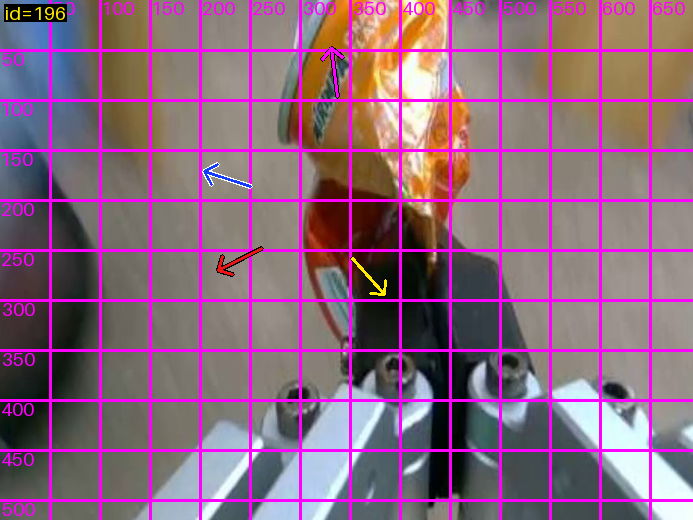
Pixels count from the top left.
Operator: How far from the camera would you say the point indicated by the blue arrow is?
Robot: 0.445 m
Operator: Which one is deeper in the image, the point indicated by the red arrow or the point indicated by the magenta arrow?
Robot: the point indicated by the red arrow
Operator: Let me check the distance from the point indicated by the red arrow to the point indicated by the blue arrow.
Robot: 0.090 m
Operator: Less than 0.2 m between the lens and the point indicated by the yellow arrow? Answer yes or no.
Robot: yes
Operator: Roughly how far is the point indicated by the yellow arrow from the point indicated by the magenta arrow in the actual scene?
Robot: 0.045 m
